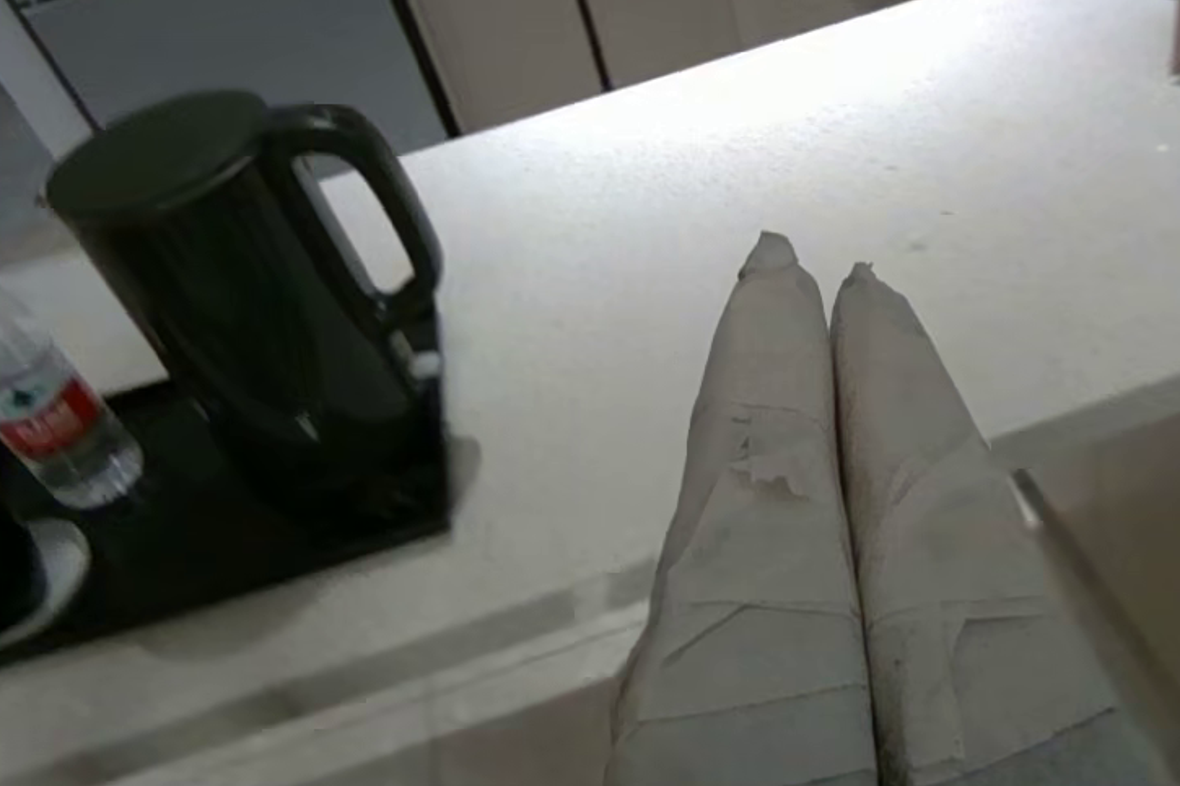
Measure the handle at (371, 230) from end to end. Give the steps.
Actual size ~ 15.3 cm
Edge pixels: (299, 105), (421, 317)
Apparent size = sqrt((421 - 299)**2 + (317 - 105)**2) = 245 px
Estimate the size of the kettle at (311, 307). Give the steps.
Actual size ~ 26.2 cm
Edge pixels: (165, 101), (413, 450)
Apparent size = sqrt((413 - 165)**2 + (450 - 101)**2) = 428 px
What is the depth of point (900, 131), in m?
0.897
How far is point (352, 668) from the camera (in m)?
0.608
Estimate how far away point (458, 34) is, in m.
2.073
